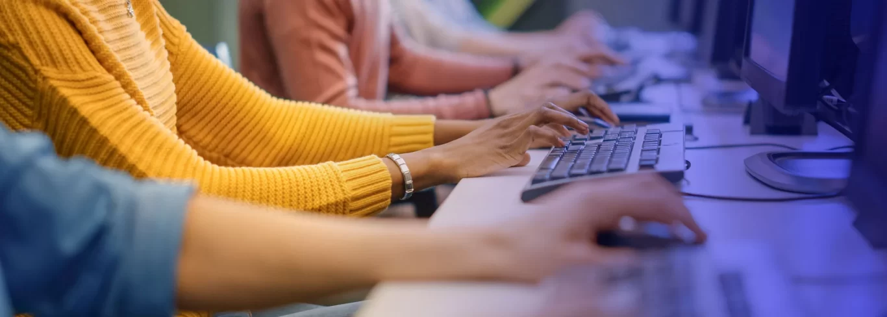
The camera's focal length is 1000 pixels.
The real-world width of the ribbed knit cuff @ (366, 185) is close to 0.07 m.
The ribbed knit cuff @ (366, 185) appears at a camera distance of 1.27 m.
Comparing the black computer keyboard @ (611, 156) and the computer mouse @ (644, 237), the smaller distance from the camera belongs to the computer mouse.
